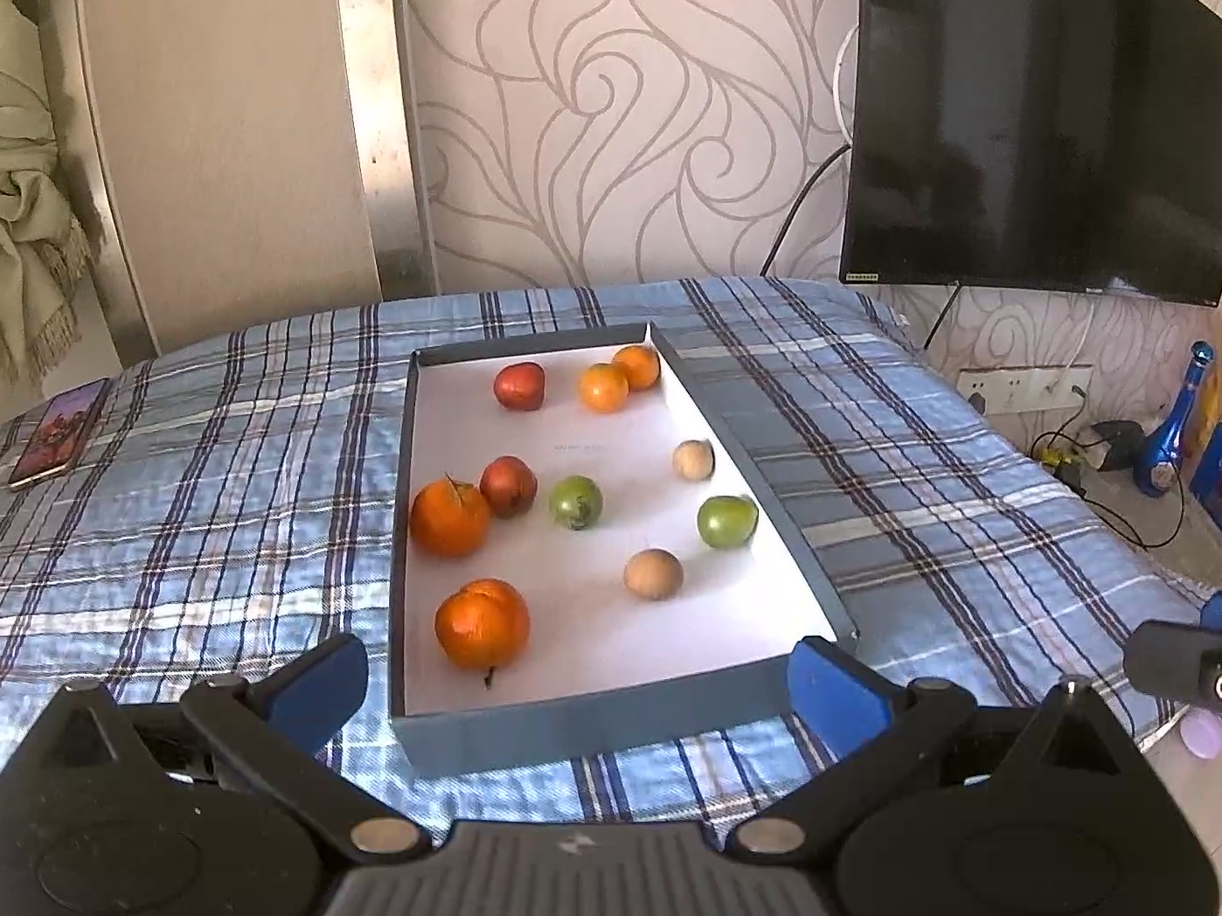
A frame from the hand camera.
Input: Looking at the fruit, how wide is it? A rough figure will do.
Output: approx. 3 cm
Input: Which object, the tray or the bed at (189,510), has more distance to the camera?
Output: the bed
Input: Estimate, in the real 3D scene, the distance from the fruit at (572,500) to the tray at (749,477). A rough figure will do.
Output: approx. 9 cm
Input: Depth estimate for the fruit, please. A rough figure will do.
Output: approx. 33 cm
